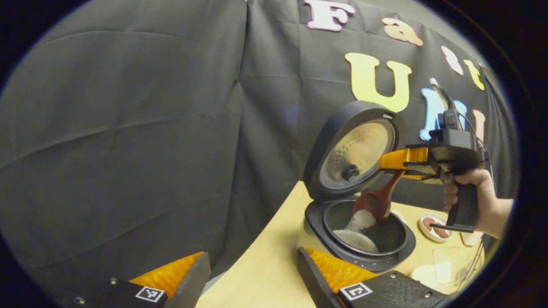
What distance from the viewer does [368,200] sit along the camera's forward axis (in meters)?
0.39

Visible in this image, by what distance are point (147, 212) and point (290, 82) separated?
92.0 cm

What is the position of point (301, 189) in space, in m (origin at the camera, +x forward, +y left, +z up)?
(0.851, -0.137, -0.195)

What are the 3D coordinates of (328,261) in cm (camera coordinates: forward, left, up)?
(10.6, -4.4, -8.9)

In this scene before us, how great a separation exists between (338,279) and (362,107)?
297 millimetres

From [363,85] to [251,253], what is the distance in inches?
36.66

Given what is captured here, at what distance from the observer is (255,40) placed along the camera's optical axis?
0.80 m

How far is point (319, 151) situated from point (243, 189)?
757 millimetres

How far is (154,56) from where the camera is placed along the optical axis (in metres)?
0.44

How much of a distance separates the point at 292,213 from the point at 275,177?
0.35m

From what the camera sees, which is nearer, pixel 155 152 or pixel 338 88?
pixel 155 152

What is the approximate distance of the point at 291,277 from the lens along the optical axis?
336 millimetres

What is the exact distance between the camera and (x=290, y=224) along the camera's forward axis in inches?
22.35

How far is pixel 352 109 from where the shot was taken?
0.953 feet

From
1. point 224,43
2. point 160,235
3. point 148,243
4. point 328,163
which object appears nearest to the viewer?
point 328,163

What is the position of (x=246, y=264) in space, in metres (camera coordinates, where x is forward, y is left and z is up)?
(0.368, 0.063, -0.318)

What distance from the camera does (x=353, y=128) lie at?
0.984 ft

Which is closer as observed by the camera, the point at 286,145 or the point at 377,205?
the point at 377,205

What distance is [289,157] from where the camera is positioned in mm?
950

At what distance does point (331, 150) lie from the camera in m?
0.33

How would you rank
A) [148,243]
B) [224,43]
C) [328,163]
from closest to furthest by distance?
1. [328,163]
2. [148,243]
3. [224,43]

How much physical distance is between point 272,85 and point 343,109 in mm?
632

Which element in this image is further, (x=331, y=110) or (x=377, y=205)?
(x=331, y=110)
